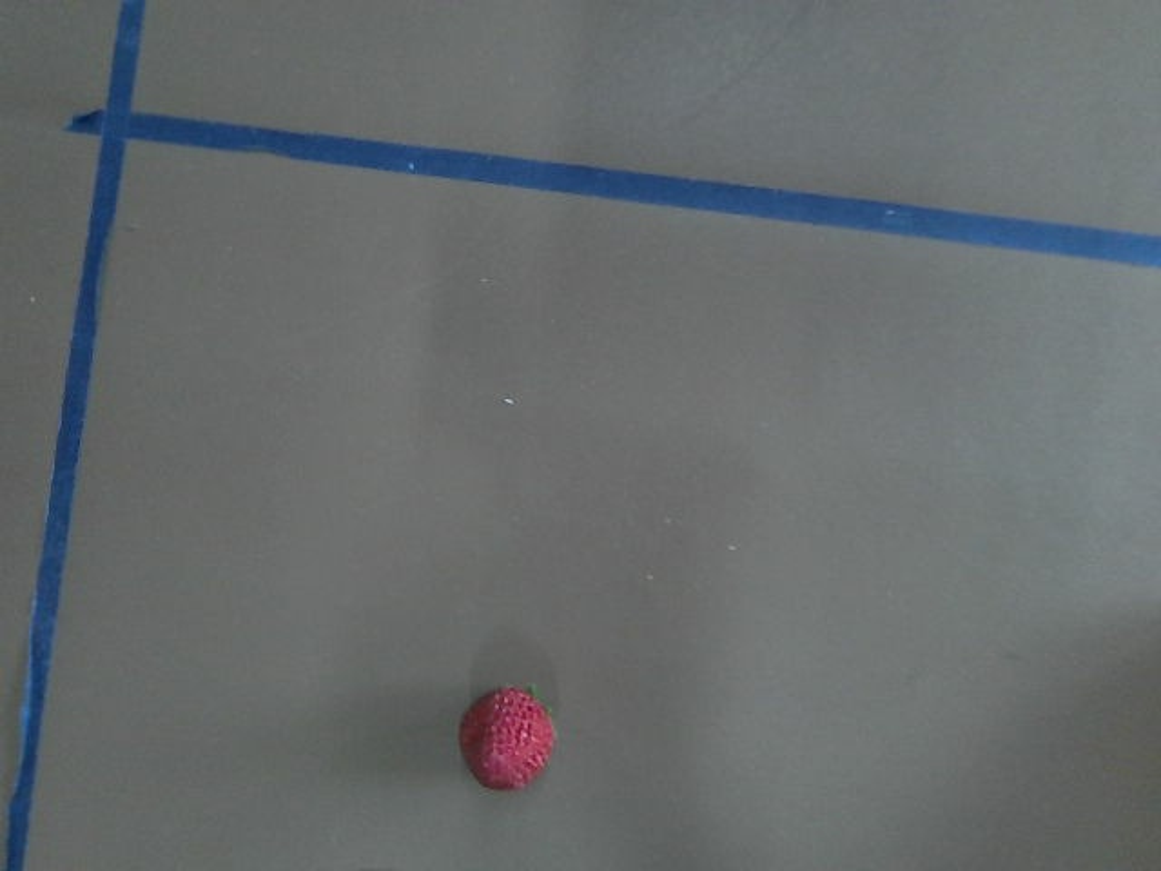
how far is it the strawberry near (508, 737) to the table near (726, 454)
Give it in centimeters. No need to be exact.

12 centimeters.

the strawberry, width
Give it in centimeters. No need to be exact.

3 centimeters.

